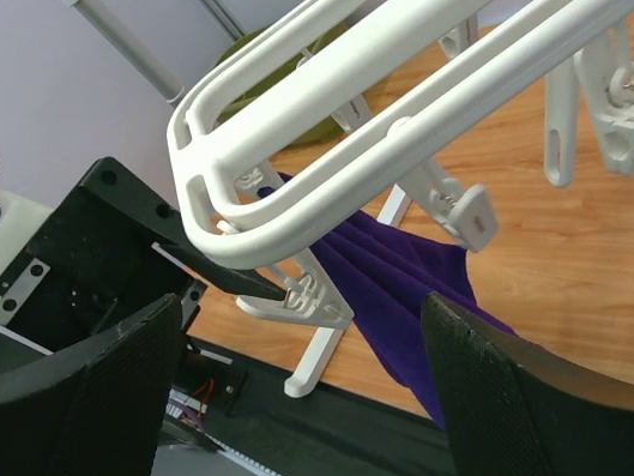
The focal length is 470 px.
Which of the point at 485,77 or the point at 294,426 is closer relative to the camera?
the point at 485,77

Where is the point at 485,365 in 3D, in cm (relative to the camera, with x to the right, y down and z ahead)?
(3.5, 2.7, 9.7)

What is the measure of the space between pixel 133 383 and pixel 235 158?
0.314 ft

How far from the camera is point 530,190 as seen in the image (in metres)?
0.61

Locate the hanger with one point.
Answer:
[301, 303]

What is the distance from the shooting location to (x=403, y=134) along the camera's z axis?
128mm

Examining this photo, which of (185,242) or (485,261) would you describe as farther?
(485,261)

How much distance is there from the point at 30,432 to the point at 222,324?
0.78 metres

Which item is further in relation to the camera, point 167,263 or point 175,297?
point 167,263

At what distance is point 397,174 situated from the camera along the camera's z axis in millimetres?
132

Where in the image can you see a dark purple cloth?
(406,276)

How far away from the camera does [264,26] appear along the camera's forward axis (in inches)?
43.86

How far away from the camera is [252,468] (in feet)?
2.00

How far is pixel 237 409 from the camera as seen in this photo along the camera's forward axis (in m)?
0.68

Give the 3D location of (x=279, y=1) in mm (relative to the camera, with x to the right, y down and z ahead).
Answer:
(-83, -527, 1026)

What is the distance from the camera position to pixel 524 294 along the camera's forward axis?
53.5 centimetres

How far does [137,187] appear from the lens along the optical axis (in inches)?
9.12

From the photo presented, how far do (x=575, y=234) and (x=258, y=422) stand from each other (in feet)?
1.56

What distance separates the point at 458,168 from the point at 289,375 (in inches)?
15.57
